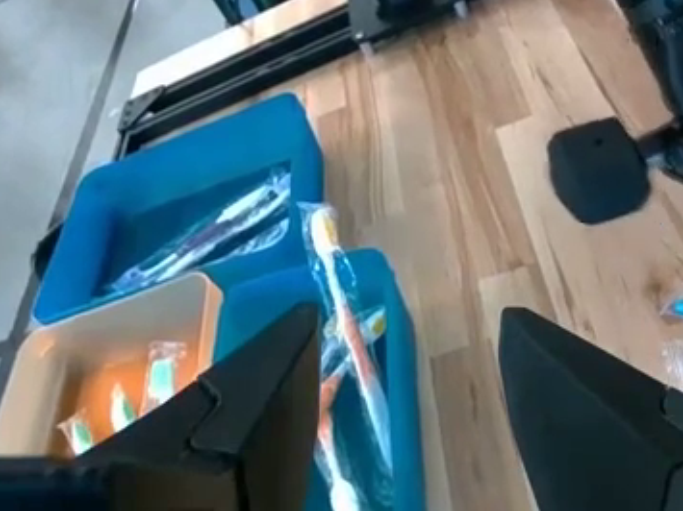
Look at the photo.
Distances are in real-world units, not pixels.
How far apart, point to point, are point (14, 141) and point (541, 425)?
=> It's about 367.2 centimeters.
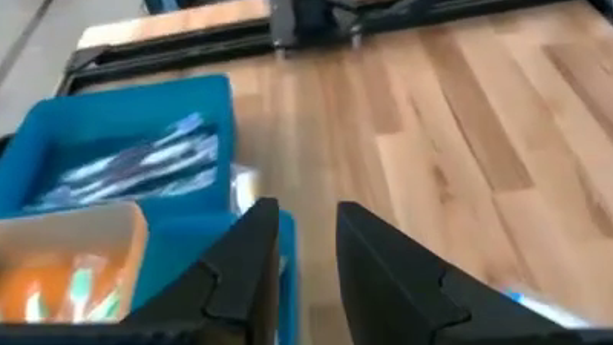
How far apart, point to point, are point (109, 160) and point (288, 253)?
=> It's about 28.7 centimeters.
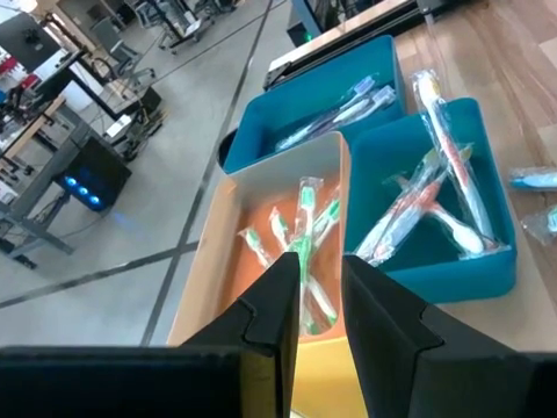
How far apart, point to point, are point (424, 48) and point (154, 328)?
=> It's about 182.6 centimeters.
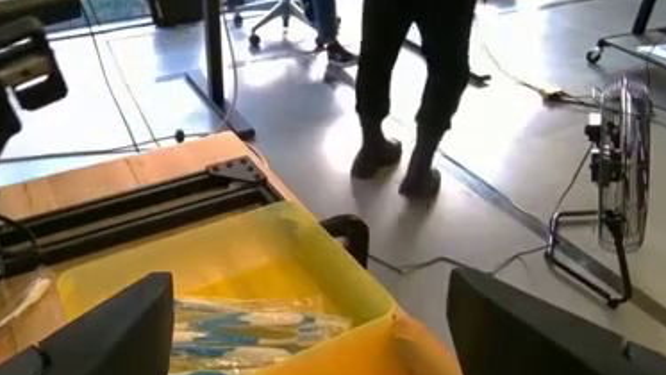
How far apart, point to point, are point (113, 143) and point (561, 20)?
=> It's about 308.2 centimeters.
